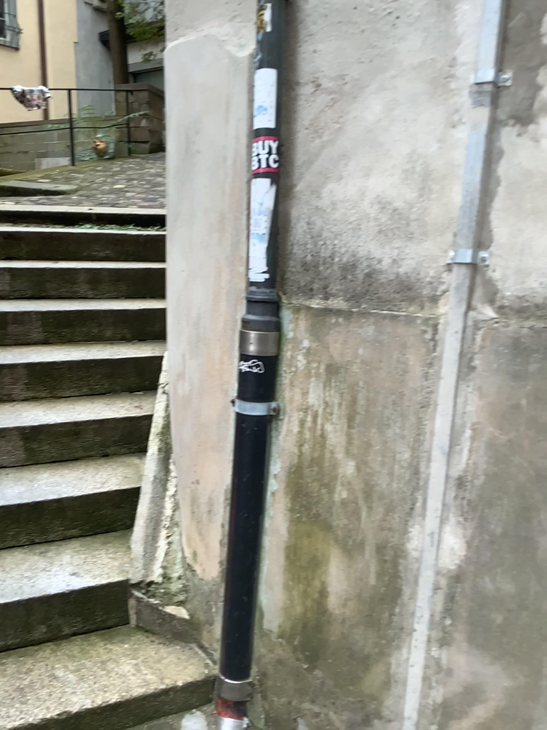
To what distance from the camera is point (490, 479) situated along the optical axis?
54.5 inches

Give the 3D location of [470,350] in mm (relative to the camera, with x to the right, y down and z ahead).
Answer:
(459, -14, 1403)

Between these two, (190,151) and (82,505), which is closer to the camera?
(190,151)

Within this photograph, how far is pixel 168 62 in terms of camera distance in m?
1.94

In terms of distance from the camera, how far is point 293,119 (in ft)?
5.55

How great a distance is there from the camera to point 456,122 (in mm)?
1404

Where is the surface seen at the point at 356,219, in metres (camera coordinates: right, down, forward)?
(0.22, -0.36, 1.59)

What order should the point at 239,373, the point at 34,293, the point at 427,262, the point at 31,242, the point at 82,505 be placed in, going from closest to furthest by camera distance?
the point at 427,262 < the point at 239,373 < the point at 82,505 < the point at 34,293 < the point at 31,242

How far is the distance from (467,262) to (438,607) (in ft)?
2.73

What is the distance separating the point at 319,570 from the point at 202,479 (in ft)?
1.53

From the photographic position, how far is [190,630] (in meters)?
1.97

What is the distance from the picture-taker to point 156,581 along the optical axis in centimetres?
207

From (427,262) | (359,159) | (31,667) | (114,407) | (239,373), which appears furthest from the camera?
(114,407)

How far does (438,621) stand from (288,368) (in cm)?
75

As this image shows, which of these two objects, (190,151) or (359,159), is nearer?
(359,159)

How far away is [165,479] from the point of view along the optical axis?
228cm

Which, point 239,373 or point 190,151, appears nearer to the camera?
point 239,373

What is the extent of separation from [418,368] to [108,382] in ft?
5.91

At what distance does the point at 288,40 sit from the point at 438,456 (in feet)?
3.91

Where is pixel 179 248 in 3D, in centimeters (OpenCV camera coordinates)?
(-30, -36, 198)

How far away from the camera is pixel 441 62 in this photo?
1433mm

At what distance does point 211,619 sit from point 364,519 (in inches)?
26.6

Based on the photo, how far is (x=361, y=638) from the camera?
159 centimetres
